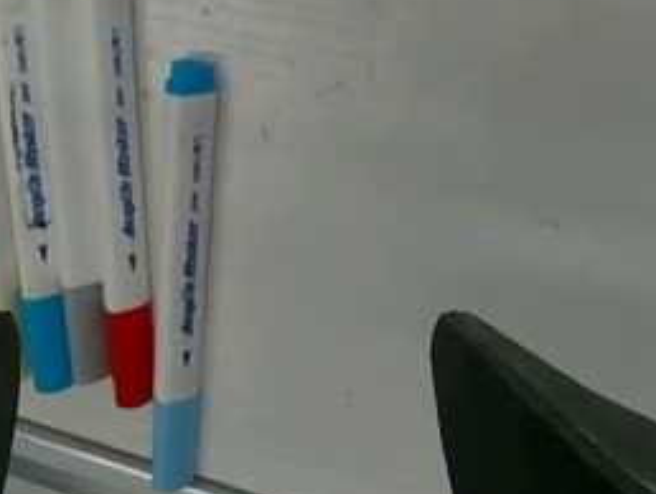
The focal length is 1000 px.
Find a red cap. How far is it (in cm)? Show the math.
Position in the image: (125, 327)
Opposite edges: (128, 311), (128, 406)
Size in the image = 406 - 311 = 95 px
Physical size ~ 2.7 cm
Depth = focal length * physical size / size in the image = 1000 * 2.7 / 95 = 28.4 cm
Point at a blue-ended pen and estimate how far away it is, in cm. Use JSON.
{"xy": [194, 75], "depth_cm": 24.3}
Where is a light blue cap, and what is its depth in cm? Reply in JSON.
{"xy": [176, 418], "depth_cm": 27.4}
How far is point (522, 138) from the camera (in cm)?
22.2
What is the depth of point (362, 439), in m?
0.26
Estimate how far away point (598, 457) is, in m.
0.09
